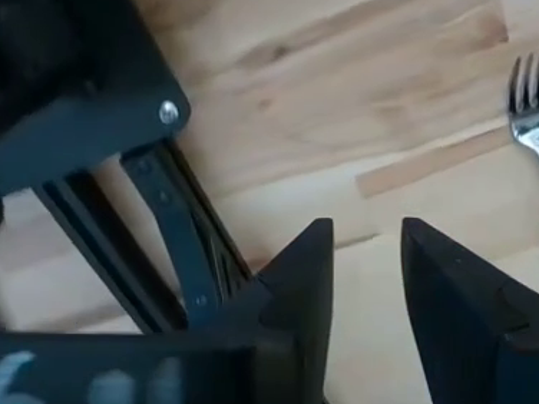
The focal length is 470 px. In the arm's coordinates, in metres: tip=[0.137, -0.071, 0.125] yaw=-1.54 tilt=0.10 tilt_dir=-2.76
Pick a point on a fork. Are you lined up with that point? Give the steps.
Fork: pixel (532, 83)
Going straight down, the gripper lands at: (341, 80)
Error right in the image ~ 0.099 m
Error up in the image ~ -0.003 m
Image right, in the arm's axes = (cos(yaw), sin(yaw)) = (cos(-1.54), sin(-1.54)) = (0.031, -1.000)
Image up, in the arm's axes = (-sin(yaw), cos(yaw)) = (1.000, 0.031)
Move = error right * image right + error up * image up = 0.099 * (0.031, -1.000) + (-0.003) * (1.000, 0.031) = (0.000, -0.099) m
New position = tip + move = (0.137, -0.071) + (0.000, -0.099) = (0.137, -0.170) m
Distance to move = sqrt(0.000**2 + (-0.099)**2) = 0.099 m
Lined up (within 0.02 m)? 0.099 >= 0.02, so no
